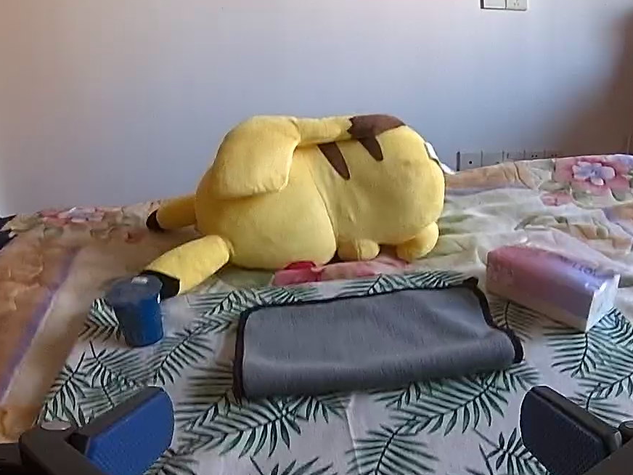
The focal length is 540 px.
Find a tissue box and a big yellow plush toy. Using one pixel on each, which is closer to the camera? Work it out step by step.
Tissue box: at (557, 285), depth: about 59.9 cm
Big yellow plush toy: at (291, 191), depth: about 76.6 cm
Depths: 59.9 < 76.6
Closer: tissue box
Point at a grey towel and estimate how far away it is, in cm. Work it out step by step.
Position in the image: (375, 341)
Edges: (236, 358), (497, 326)
Apparent span = sqrt((497 - 236)^2 + (358 - 326)^2) = 263 px
True span: about 28.4 cm
Depth = focal length * true span / apparent span = 540 * 28.4 / 263 = 58.3 cm
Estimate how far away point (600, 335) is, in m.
0.582
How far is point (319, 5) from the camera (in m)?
1.587
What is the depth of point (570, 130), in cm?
185.3
